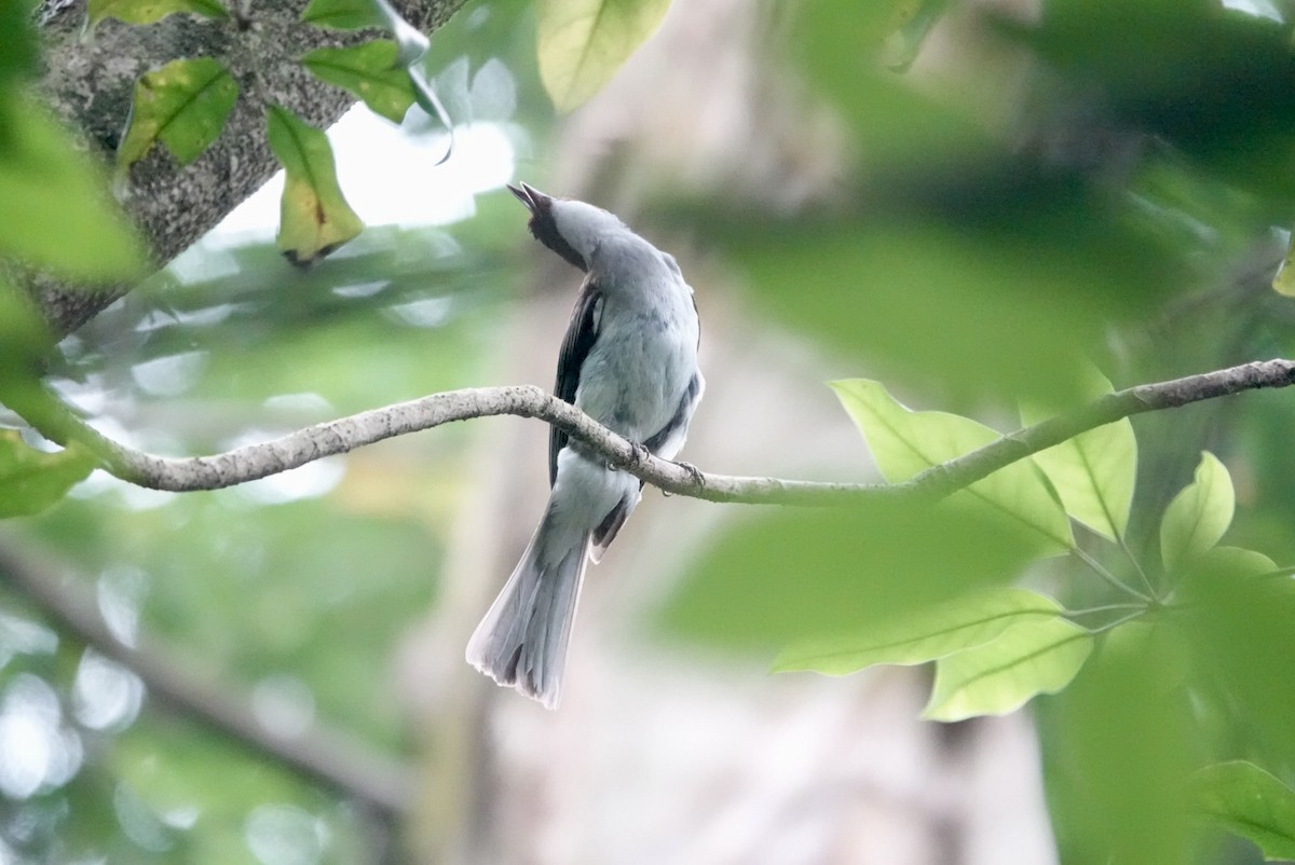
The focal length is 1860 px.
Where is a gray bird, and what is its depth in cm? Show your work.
Location: (615, 393)
Opposite edges: (530, 696), (639, 237)
Apparent span = √((639 - 530)² + (696 - 237)²) = 472 px
True span ≈ 18.5 cm
Distance = focal length × true span / apparent span = 1860 × 18.5 / 472 = 72.9 cm
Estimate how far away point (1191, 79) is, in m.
0.297
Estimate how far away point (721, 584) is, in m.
0.296
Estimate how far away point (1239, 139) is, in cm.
29.8
